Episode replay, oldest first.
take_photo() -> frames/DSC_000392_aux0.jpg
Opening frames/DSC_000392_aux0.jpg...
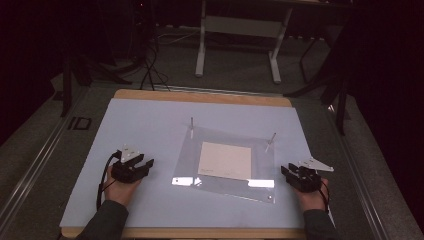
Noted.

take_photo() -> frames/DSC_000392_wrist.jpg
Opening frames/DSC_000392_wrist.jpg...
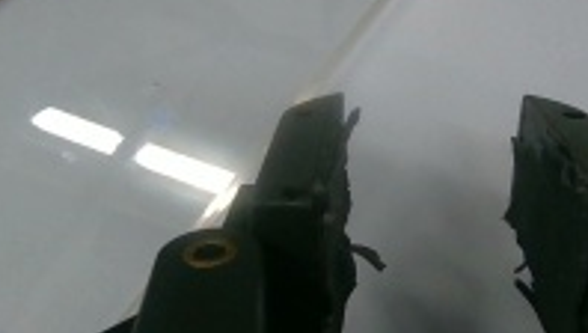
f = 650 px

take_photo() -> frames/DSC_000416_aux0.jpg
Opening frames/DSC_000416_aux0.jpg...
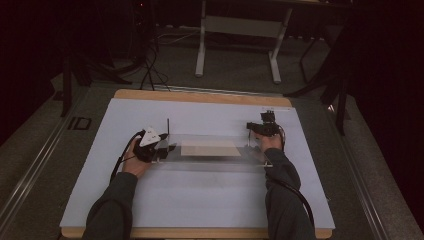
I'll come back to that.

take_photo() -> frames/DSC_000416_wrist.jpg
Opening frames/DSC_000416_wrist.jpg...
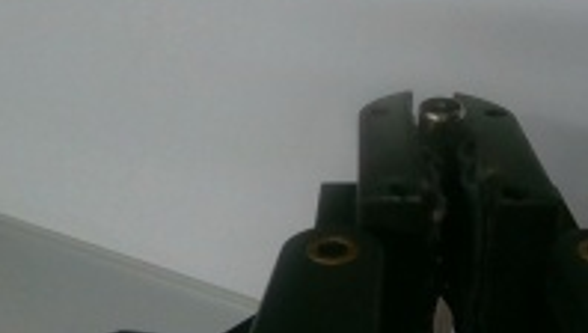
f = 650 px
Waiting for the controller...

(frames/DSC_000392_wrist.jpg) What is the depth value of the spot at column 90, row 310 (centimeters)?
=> 12.5 centimetres.
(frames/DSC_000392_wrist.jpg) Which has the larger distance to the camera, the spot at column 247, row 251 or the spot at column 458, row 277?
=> The spot at column 458, row 277.
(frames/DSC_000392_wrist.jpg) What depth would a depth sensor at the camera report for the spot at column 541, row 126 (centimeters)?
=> 8.9 centimetres.
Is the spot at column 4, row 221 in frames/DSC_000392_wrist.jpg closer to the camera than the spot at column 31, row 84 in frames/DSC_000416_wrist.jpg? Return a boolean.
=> True
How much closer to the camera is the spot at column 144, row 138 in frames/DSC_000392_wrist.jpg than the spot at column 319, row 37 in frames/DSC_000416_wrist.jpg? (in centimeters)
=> 3.3 centimetres.
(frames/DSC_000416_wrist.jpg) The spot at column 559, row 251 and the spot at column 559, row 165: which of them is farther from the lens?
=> The spot at column 559, row 165.
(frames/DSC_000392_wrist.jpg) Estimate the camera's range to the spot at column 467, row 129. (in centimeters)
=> 13.7 centimetres.
